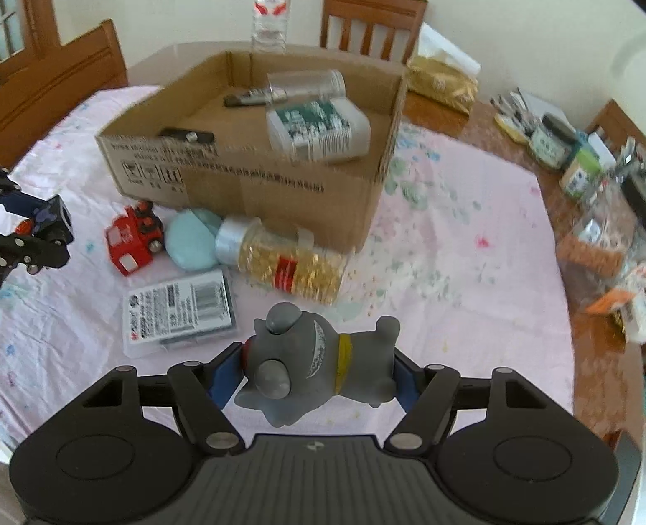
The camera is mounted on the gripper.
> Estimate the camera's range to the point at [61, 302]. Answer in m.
Estimated at 0.195 m.
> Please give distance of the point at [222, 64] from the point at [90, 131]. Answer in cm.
~21.8 cm
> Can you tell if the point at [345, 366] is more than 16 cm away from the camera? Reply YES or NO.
NO
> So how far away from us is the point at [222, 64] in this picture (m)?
About 0.349 m.
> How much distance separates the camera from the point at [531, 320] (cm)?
About 23.6 cm.
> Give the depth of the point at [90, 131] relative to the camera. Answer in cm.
It's about 33.2 cm away.
